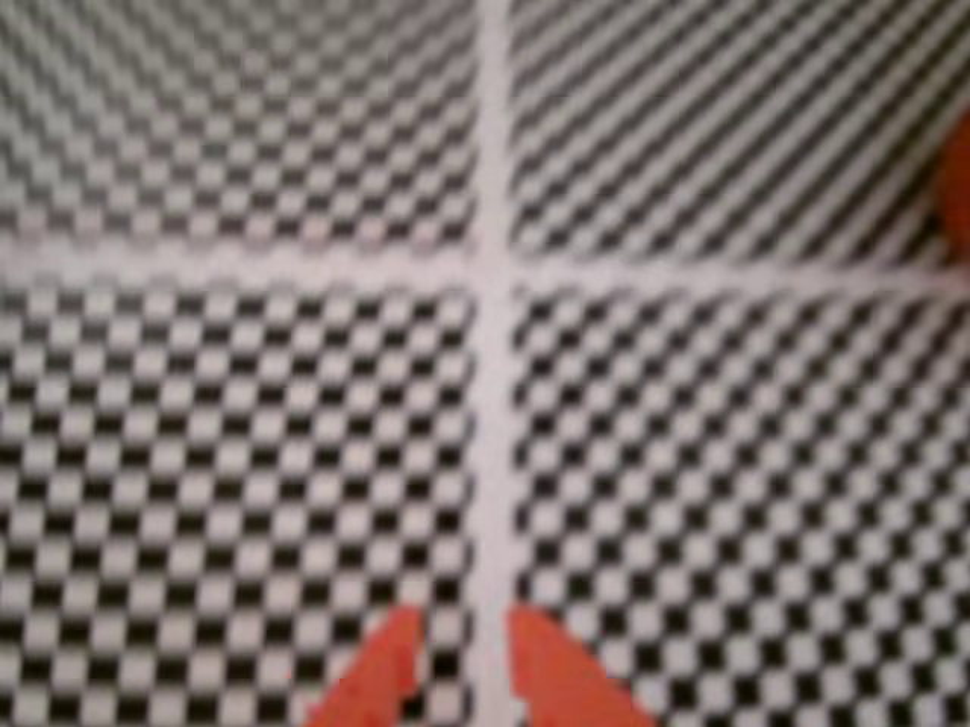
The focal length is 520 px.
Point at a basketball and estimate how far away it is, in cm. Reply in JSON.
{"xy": [957, 197], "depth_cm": 12.6}
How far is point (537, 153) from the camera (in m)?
0.14
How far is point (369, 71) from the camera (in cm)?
13.4
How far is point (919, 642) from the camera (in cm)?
10.9
